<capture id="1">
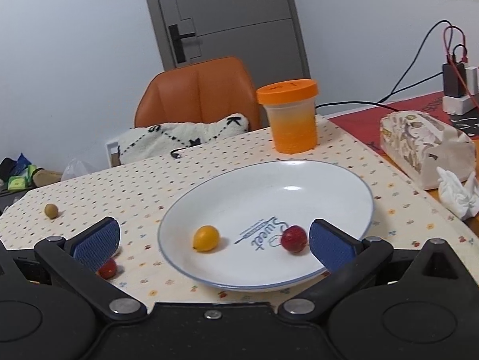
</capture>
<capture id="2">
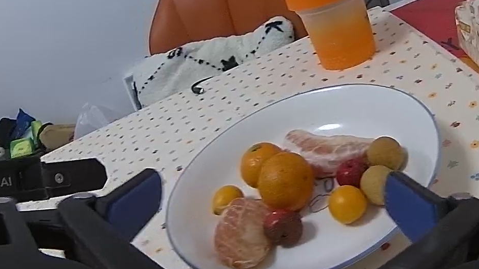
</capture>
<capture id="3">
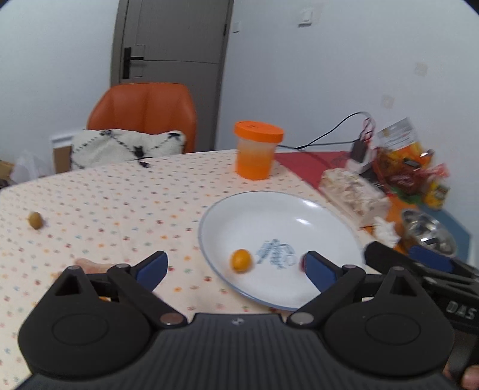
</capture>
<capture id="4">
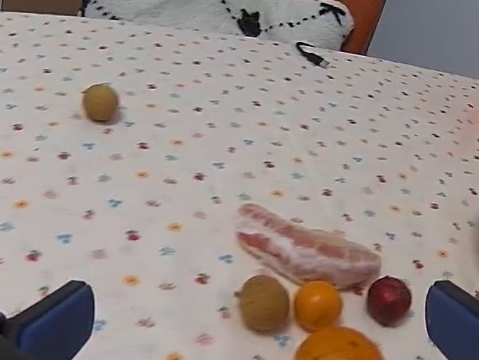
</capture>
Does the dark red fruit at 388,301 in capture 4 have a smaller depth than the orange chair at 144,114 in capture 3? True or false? True.
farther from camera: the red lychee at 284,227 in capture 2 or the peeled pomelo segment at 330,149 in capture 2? The peeled pomelo segment.
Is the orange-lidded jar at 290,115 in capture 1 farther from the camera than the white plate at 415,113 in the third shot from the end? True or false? True.
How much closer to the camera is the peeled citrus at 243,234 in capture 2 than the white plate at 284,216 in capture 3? 0.09 m.
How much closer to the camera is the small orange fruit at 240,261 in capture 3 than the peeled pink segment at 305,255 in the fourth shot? 0.04 m.
